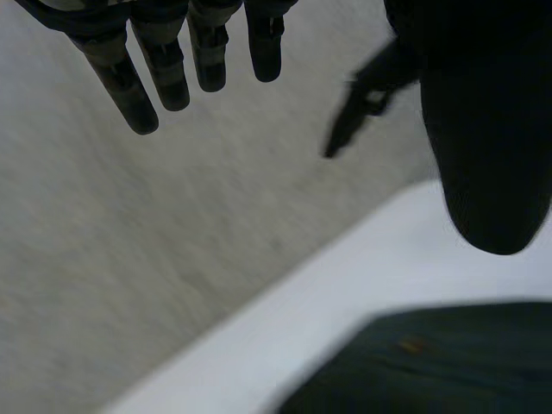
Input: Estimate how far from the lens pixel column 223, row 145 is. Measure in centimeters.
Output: Around 68.6 centimeters
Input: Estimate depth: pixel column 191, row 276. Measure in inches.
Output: Around 24.8 inches
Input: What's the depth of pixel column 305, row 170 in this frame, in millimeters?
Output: Around 772 millimeters
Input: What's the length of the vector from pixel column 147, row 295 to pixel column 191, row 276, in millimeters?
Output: Around 84 millimeters
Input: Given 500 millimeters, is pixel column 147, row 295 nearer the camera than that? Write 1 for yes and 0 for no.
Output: 0
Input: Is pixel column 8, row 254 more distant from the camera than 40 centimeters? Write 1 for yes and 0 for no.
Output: 1
